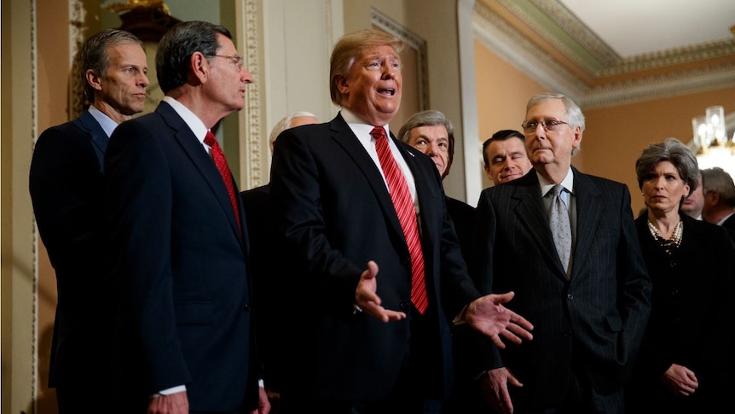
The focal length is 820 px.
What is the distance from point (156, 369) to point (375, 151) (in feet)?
2.71

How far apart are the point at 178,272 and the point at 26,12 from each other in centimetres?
260

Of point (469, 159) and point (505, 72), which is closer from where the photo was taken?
point (469, 159)

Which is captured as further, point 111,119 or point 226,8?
point 226,8

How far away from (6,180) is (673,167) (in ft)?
9.52

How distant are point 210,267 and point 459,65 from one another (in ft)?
13.7

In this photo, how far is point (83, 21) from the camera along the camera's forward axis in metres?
3.84

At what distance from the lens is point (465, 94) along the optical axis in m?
5.66

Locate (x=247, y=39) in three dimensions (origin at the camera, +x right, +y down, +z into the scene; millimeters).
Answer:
(-588, -820, 4004)

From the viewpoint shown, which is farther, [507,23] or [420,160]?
[507,23]

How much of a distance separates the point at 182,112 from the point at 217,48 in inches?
7.5

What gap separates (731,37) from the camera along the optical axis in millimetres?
10219

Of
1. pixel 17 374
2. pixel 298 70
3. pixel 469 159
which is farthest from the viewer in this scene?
pixel 469 159

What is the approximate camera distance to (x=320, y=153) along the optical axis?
6.56 ft

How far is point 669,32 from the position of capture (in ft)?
32.7

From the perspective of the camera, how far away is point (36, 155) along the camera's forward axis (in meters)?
2.12

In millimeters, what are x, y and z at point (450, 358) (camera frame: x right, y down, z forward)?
(208, 377, 2037)

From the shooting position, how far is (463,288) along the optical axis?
2088 mm

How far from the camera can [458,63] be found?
5.68 metres

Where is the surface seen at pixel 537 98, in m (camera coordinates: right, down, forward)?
(0.58, -0.37, 2.76)

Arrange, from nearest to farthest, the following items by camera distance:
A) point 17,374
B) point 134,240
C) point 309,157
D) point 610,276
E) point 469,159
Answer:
point 134,240
point 309,157
point 610,276
point 17,374
point 469,159

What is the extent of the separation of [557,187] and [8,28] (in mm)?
2704

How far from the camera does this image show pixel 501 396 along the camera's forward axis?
7.59 feet
